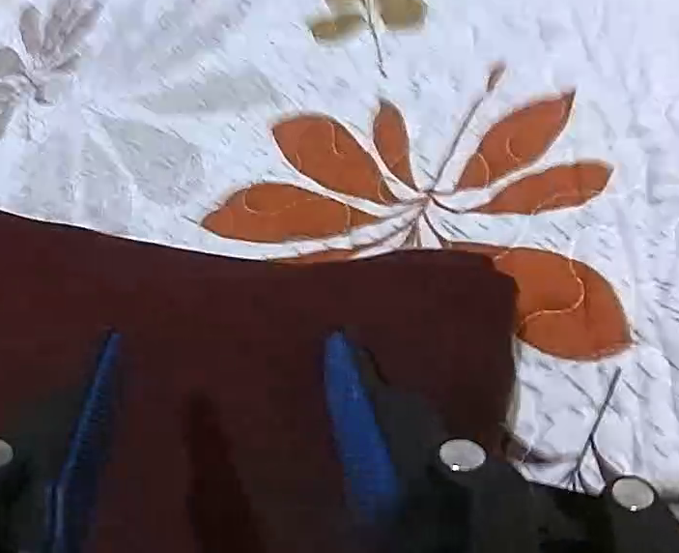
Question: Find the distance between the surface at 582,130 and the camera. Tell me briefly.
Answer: The surface at 582,130 is at a depth of 182 mm.

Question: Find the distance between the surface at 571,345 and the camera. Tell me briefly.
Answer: The surface at 571,345 is at a depth of 162 mm.

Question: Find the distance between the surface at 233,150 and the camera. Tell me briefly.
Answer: The surface at 233,150 is at a depth of 248 mm.

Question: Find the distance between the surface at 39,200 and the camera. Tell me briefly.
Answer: The surface at 39,200 is at a depth of 291 mm.

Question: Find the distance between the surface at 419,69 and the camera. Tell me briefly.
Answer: The surface at 419,69 is at a depth of 221 mm.

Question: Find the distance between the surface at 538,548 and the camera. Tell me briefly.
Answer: The surface at 538,548 is at a depth of 67 mm.

